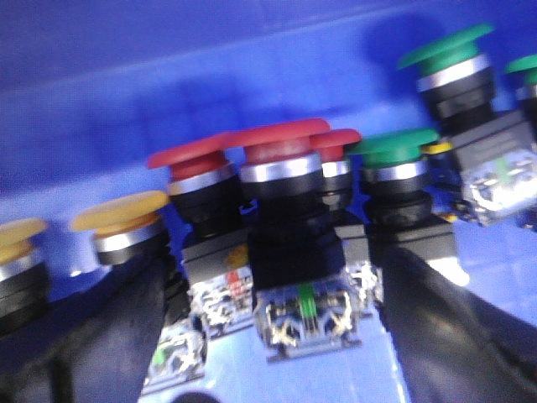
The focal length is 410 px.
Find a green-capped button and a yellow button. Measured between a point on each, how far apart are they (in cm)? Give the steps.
Green-capped button: pixel (439, 54), depth ≈ 16.2 cm
Yellow button: pixel (123, 214), depth ≈ 15.1 cm
Gap across the image ≈ 13.5 cm
Depth gap = 16.2 − 15.1 = 1.1 cm
Total distance = √(gap across the image² + depth gap²) = √(13.5² + 1.1²) = 13.5 cm
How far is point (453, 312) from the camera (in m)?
0.08
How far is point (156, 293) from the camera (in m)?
0.11
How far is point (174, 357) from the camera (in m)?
0.16
